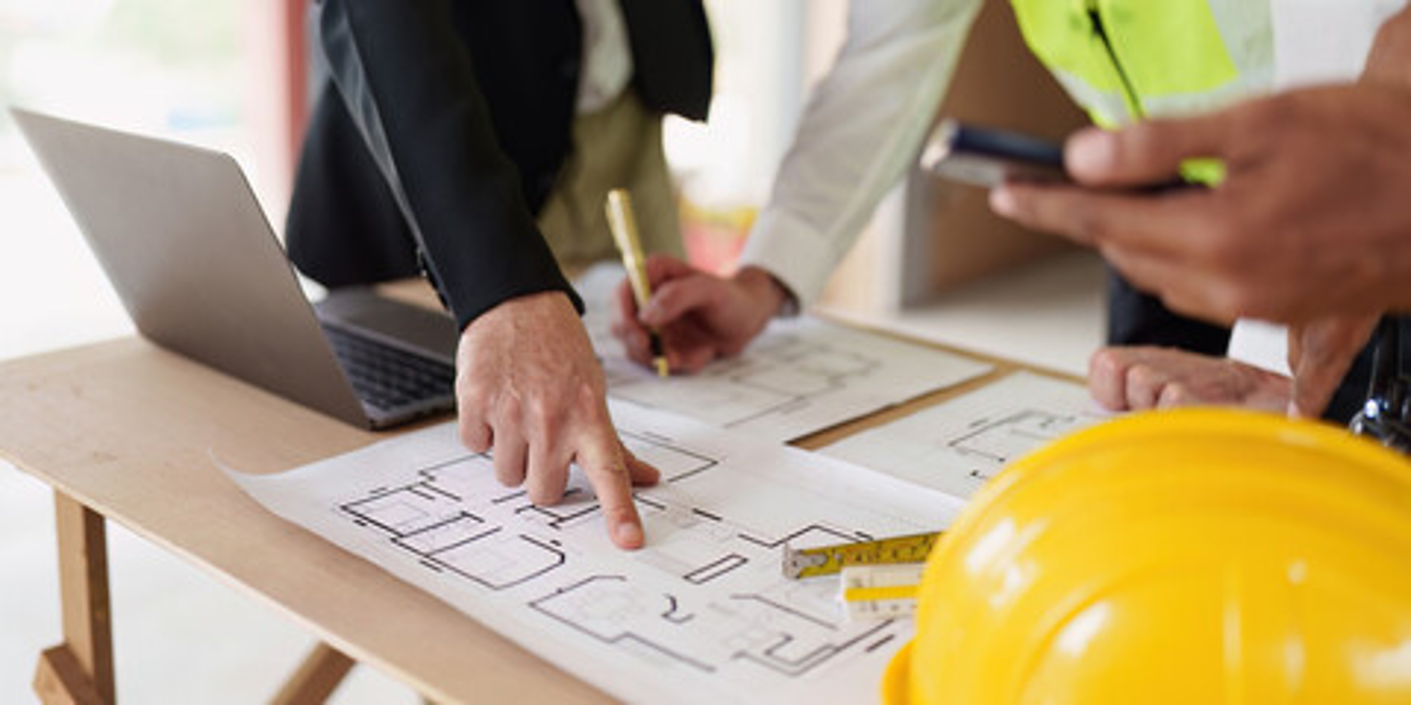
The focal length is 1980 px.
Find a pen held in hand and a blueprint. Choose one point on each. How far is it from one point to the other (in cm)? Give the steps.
Pen held in hand: at (636, 265), depth: about 141.1 cm
Blueprint: at (777, 374), depth: about 141.3 cm
Offset across the image: about 12.7 cm
Depth offset = 141.3 - 141.1 = 0.2 cm
Distance = sqrt(offset across the image^2 + depth offset^2) = sqrt(12.7^2 + 0.2^2) = 12.7 cm
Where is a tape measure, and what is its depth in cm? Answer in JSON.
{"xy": [859, 556], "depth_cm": 107.9}
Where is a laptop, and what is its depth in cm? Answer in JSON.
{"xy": [236, 280], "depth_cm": 126.1}
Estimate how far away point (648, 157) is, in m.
1.730
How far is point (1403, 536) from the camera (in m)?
0.871
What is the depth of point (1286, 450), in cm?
89.1
